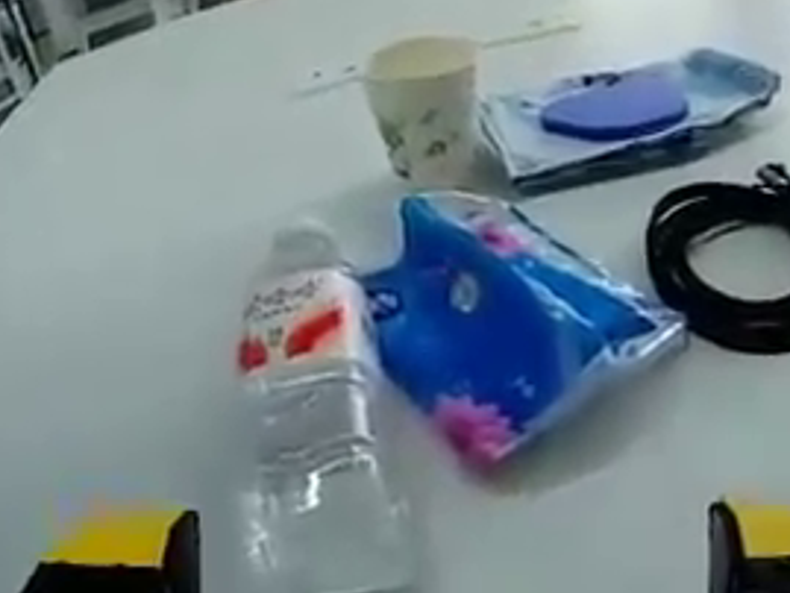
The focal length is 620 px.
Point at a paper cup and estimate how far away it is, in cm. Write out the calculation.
Location: (418, 83)
Edge pixels: (374, 111), (474, 111)
Apparent size = 474 − 374 = 100 px
Real size ≈ 5.6 cm
Distance = focal length × real size / apparent size = 620 × 5.6 / 100 = 34.7 cm
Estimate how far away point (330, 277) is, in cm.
23.4
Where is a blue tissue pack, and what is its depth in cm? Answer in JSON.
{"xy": [503, 327], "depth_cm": 25.2}
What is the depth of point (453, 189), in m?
0.37
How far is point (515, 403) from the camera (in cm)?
22.4
